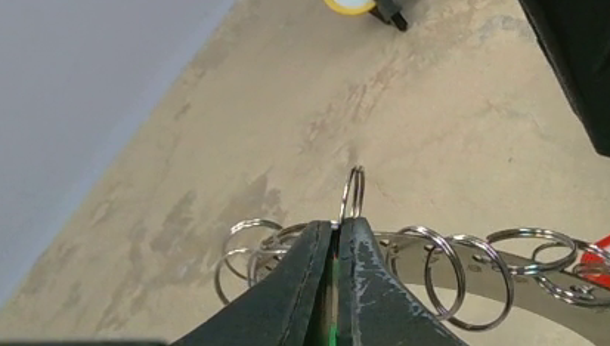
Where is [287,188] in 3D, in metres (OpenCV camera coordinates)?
(-0.012, 0.011, 0.472)

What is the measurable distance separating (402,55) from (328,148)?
9.8 cm

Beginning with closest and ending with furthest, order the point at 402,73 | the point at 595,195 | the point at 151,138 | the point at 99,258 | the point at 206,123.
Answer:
the point at 595,195 → the point at 402,73 → the point at 99,258 → the point at 206,123 → the point at 151,138

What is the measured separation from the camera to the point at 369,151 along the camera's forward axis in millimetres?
440

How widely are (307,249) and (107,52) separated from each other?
0.669 meters

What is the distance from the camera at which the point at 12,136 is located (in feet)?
2.210

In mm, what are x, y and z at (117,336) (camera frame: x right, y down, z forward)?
(-133, 116, 482)

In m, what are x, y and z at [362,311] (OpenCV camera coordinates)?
(0.008, 0.019, 0.090)

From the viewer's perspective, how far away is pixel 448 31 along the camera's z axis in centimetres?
47.6

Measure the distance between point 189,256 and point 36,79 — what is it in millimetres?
318

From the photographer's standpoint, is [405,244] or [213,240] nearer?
[405,244]

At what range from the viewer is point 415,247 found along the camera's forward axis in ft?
0.493

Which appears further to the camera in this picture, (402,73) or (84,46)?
(84,46)

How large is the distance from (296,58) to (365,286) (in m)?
0.517

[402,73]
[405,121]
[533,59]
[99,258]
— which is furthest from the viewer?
[99,258]

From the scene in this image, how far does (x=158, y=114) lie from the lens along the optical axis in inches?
27.85

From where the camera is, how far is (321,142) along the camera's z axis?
1.586 ft

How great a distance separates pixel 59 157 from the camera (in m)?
0.706

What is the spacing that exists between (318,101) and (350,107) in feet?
0.144

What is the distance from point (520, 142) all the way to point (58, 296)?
41.7cm

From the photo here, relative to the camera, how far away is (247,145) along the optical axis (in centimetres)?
54.8

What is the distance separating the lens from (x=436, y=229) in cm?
36.2

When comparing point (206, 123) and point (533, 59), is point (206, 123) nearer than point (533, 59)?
No
